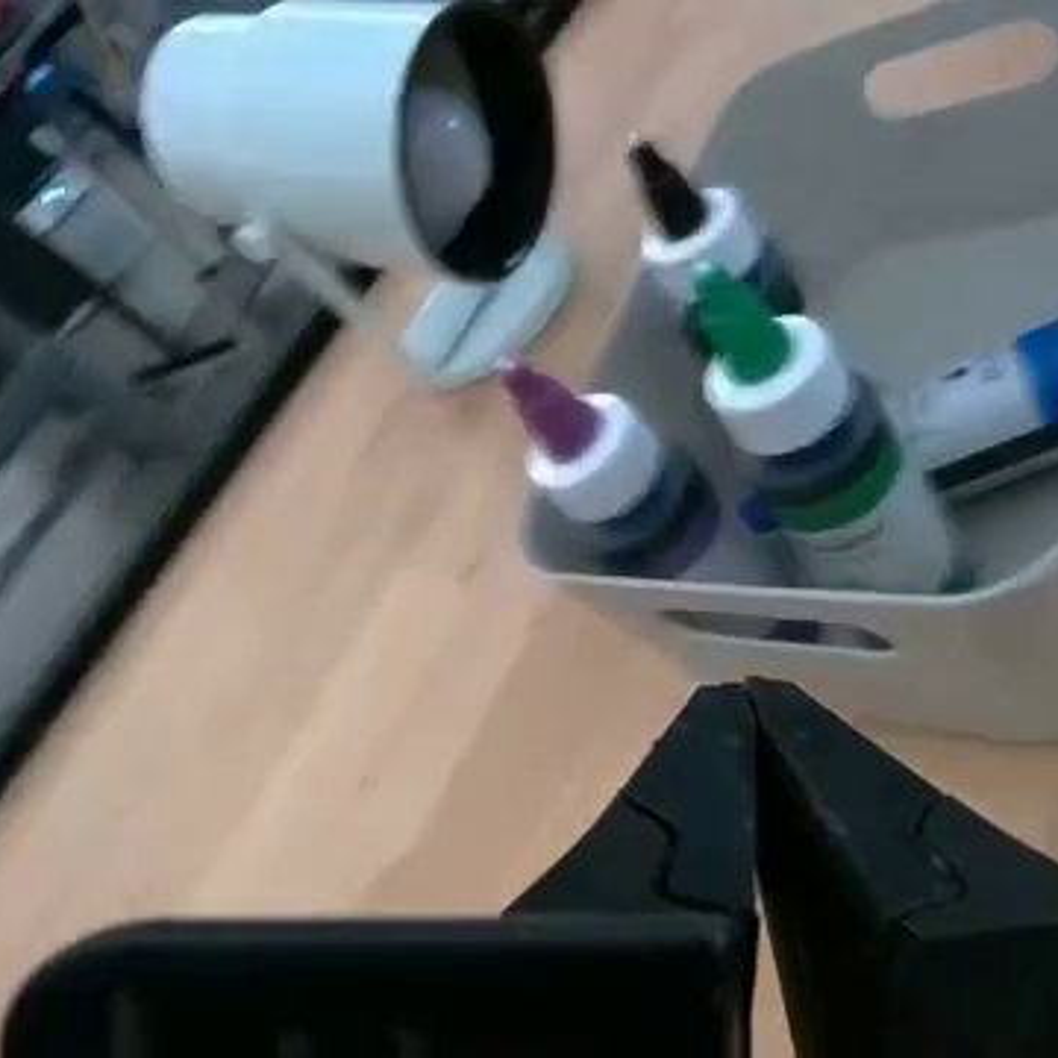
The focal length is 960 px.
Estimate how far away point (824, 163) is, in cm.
32.9
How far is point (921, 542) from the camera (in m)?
0.230
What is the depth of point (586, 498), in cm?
22.1
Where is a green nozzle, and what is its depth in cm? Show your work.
Location: (747, 339)
Endpoints: (699, 266), (772, 376)
Span in pixels = √((772 - 699)² + (376 - 266)²) = 132 px
Physical span ≈ 2.7 cm
Distance from the camera = focal length × physical span / span in pixels = 960 × 2.7 / 132 = 19.6 cm
